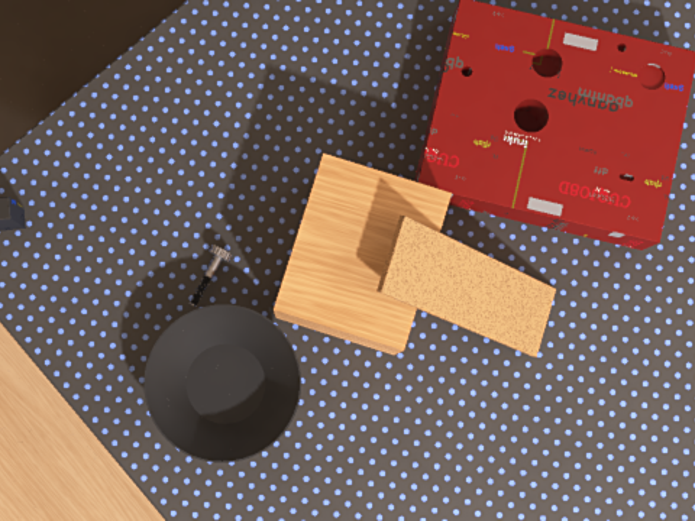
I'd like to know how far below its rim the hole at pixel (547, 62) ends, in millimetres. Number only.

20

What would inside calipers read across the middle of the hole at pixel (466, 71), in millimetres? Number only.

9

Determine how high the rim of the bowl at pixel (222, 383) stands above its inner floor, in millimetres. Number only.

38

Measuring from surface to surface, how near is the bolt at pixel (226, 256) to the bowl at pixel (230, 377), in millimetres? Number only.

22

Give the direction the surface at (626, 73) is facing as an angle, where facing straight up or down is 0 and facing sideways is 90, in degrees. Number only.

0

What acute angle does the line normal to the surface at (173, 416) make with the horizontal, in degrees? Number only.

37

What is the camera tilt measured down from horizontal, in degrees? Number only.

82

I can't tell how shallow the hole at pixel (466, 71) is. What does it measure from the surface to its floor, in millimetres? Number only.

17

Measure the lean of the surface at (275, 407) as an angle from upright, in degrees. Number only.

38

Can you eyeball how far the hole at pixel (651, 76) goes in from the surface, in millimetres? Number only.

3

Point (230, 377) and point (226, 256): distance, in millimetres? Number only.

99

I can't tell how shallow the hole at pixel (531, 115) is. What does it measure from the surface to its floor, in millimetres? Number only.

38

